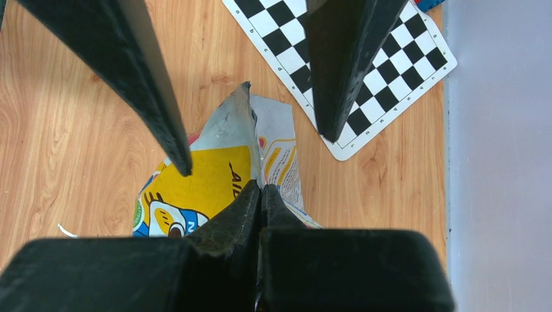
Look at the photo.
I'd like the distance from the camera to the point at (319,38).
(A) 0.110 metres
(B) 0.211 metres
(A)
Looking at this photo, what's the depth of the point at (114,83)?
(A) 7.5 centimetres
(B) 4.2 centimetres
(A)
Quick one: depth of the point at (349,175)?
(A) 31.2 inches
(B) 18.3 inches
(B)
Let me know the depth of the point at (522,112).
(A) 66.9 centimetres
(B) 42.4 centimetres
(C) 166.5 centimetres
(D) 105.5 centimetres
(B)
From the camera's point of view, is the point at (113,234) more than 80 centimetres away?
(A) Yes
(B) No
(B)
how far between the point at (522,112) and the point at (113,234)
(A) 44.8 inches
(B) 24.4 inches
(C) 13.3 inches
(B)
